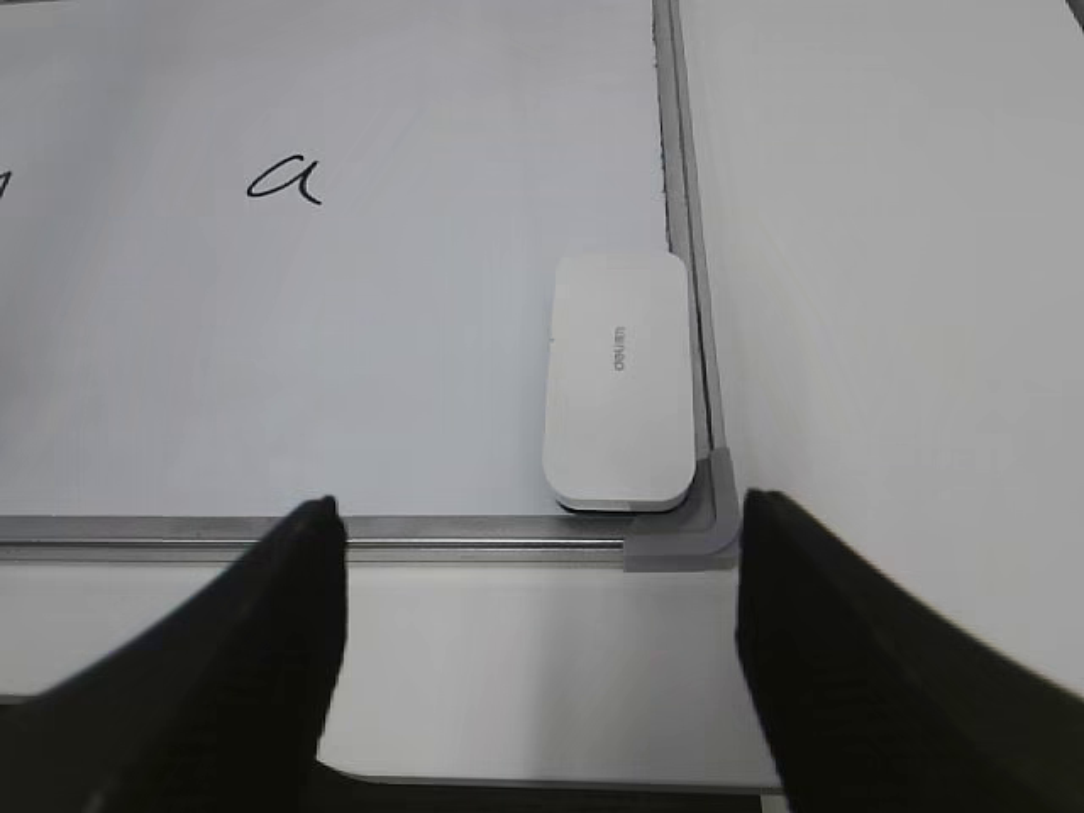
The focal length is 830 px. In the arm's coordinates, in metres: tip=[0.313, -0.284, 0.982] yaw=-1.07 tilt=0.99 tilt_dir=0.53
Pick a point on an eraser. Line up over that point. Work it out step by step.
Eraser: pixel (622, 381)
Going straight down, the gripper lands at: (562, 760)
Error right in the picture ≈ 0.030 m
Error up in the picture ≈ 0.138 m
Picture right, in the arm's axes = (cos(yaw), sin(yaw)) = (cos(-1.07), sin(-1.07)) = (0.480, -0.877)
Picture up, in the arm's axes = (-sin(yaw), cos(yaw)) = (0.877, 0.480)
Move = error right * picture right + error up * picture up = 0.030 * (0.480, -0.877) + 0.138 * (0.877, 0.480) = (0.135, 0.040) m
New position = tip + move = (0.313, -0.284) + (0.135, 0.040) = (0.448, -0.244) m
Distance to move = sqrt(0.135^2 + 0.040^2) = 0.141 m
Lined up already (within 0.02 m)? 0.141 >= 0.02, so no
